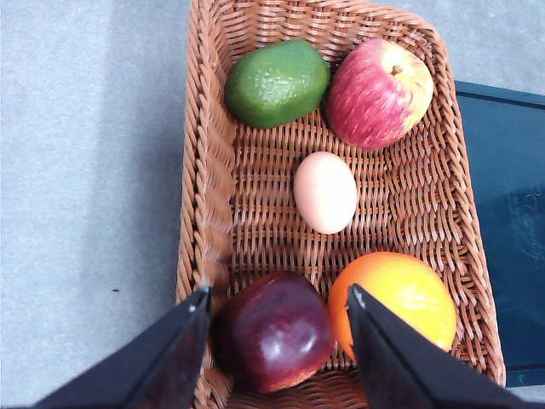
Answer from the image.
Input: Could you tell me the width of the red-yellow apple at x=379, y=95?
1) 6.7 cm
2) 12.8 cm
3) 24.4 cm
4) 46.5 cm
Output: 1)
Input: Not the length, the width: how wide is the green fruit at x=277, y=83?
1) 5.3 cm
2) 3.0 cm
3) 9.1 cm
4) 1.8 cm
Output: 1)
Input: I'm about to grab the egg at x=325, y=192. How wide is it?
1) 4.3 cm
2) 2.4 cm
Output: 1)
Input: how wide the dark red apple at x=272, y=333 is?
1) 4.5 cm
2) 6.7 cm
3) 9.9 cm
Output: 2)
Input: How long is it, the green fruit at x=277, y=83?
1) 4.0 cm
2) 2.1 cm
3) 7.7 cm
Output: 3)
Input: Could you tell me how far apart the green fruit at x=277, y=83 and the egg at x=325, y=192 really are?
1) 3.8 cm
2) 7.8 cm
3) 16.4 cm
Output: 2)
